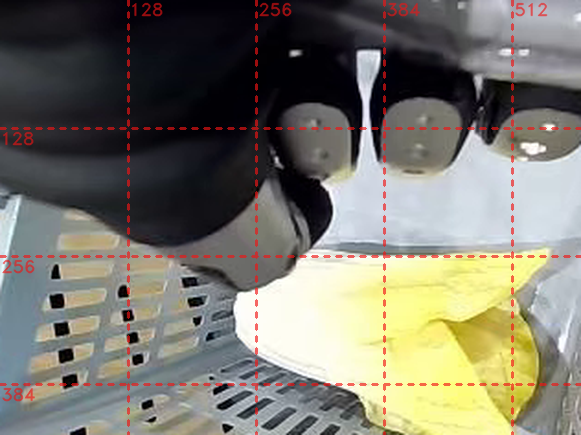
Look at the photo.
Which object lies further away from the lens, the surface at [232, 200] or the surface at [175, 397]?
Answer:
the surface at [175, 397]
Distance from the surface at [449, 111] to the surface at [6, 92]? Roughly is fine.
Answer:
6 centimeters
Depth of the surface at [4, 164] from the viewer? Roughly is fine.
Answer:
7 centimeters
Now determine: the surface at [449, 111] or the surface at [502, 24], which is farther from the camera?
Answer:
the surface at [449, 111]
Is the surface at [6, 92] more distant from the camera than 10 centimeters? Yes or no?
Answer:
no
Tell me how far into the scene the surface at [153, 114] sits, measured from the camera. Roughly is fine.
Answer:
6 centimeters
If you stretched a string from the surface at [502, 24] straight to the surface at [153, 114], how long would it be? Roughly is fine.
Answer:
4 centimeters
